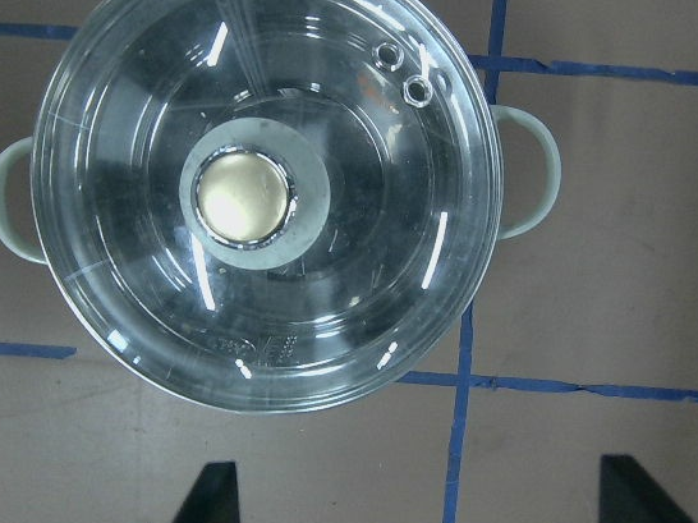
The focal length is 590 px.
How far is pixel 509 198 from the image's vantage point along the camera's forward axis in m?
0.435

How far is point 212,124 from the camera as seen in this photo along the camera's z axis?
372 millimetres

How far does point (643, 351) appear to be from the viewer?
17.67 inches

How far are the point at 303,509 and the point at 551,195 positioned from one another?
321mm

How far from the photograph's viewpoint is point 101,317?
32.4 centimetres

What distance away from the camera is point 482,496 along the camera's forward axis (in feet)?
1.551

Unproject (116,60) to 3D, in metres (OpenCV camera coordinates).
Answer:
(-0.121, -0.105, 0.314)

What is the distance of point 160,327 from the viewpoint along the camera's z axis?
1.112 ft

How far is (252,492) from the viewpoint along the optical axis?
0.480 m

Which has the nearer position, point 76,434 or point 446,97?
point 446,97

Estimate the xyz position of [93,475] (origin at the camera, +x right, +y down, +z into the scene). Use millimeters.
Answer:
(-203, 171, 483)

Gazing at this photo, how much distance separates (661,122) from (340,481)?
1.200 ft

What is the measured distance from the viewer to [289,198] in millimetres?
249

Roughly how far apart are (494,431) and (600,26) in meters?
0.312

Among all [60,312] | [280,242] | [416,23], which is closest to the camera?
[280,242]

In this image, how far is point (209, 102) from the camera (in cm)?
36.4

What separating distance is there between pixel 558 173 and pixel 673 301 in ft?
0.650

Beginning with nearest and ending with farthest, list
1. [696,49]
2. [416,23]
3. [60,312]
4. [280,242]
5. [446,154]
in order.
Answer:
[280,242]
[416,23]
[446,154]
[696,49]
[60,312]

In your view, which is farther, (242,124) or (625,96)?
(625,96)

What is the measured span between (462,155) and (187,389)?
196 millimetres

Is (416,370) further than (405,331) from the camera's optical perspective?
Yes

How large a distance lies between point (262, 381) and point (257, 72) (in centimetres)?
18.1

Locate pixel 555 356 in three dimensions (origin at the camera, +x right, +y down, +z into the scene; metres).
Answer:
(0.159, 0.073, 0.452)
